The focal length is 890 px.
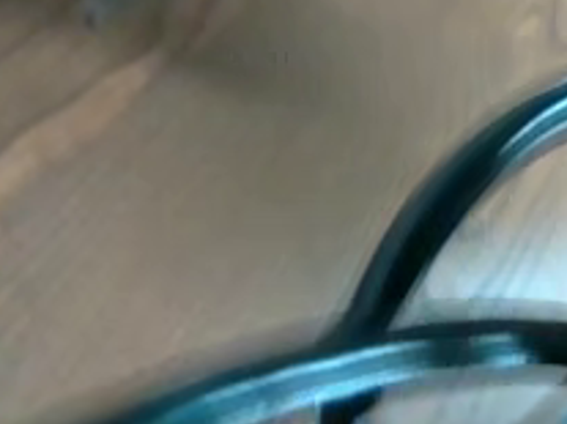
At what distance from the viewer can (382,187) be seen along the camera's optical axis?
516mm

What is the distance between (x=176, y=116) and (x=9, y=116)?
8.5 cm

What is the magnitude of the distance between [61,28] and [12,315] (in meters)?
0.13

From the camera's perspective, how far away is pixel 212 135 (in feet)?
1.40

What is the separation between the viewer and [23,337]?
326mm

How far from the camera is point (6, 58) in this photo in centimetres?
35.7

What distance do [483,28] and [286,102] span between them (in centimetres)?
27.9

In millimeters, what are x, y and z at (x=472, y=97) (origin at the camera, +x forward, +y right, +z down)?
(635, 138, -84)

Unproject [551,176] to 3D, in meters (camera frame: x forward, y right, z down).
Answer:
(0.693, 0.215, -0.028)

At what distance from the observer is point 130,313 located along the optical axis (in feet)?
1.19

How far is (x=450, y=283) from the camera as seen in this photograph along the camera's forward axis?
1.754ft

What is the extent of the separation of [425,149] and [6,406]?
331 mm

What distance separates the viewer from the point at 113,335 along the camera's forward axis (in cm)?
35.2

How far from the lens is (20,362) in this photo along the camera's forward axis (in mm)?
322

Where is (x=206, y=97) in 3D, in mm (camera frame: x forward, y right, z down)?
(433, -35, -55)

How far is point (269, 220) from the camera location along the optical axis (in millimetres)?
437

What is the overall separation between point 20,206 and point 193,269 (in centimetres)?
8.1
